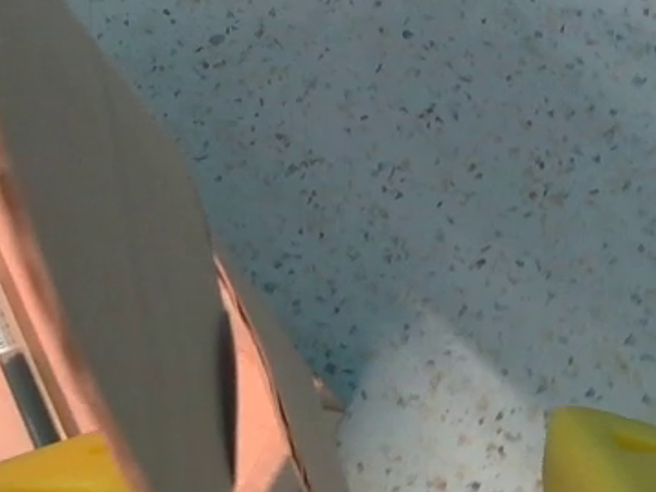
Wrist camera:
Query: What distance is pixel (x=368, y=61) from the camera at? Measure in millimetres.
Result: The depth is 223 mm.
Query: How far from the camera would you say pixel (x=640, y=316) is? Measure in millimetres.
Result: Roughly 189 mm from the viewpoint.
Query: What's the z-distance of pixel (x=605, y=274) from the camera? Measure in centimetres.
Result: Roughly 19.4 cm from the viewpoint.
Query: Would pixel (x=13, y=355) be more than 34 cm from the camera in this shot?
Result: no
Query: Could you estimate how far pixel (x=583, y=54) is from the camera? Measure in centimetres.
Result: I'd say 21.1 cm.
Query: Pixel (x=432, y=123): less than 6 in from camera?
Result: no
